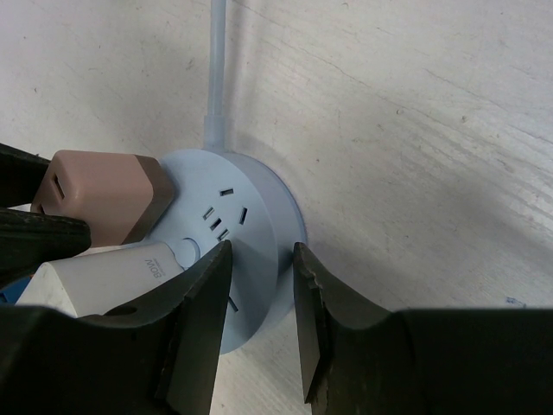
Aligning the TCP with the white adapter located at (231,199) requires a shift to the left.
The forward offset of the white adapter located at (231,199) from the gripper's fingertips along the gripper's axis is 1.7 centimeters.
